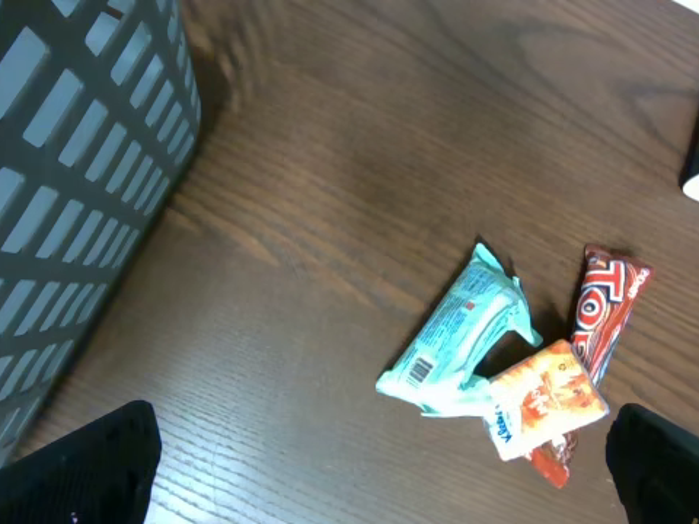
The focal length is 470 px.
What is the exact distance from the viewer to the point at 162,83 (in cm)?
22.0

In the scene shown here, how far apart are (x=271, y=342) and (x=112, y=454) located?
25.3cm

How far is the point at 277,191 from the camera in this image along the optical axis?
35.0 cm

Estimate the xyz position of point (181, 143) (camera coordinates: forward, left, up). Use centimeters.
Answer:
(28.6, 9.9, 7.0)

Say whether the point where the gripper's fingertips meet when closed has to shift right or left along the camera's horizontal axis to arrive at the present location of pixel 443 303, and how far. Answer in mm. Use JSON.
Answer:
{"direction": "right", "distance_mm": 61}

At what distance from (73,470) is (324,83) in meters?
0.333

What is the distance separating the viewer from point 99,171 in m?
0.202

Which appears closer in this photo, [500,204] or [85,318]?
[85,318]

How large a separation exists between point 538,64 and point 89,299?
0.368m

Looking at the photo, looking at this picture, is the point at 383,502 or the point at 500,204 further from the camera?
the point at 500,204

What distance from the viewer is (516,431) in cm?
29.9

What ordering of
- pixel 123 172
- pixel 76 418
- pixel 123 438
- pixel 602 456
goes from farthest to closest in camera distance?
pixel 602 456, pixel 76 418, pixel 123 172, pixel 123 438

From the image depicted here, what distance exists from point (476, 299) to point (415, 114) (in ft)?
0.502

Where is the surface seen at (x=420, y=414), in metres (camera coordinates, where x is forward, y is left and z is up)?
(0.340, -0.052, -0.111)

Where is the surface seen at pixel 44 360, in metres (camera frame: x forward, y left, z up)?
(0.260, 0.161, -0.052)

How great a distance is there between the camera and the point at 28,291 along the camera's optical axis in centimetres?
19.8

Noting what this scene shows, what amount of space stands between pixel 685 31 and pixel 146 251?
1.582ft

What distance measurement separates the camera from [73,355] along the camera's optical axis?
0.324 m

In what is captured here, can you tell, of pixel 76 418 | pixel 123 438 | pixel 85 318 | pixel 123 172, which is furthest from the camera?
pixel 76 418

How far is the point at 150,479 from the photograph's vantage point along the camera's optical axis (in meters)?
0.101

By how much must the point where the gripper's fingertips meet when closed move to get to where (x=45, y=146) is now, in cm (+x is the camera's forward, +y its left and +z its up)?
(6.4, 10.4, 7.2)

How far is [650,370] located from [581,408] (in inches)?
4.85

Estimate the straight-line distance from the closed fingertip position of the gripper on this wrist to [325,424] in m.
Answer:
0.253

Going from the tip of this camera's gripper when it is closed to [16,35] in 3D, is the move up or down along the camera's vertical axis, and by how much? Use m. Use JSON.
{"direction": "up", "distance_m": 0.092}

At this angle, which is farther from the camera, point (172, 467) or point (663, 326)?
point (663, 326)

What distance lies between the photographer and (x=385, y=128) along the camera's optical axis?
0.362 meters

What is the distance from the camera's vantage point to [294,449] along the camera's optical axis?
1.085ft
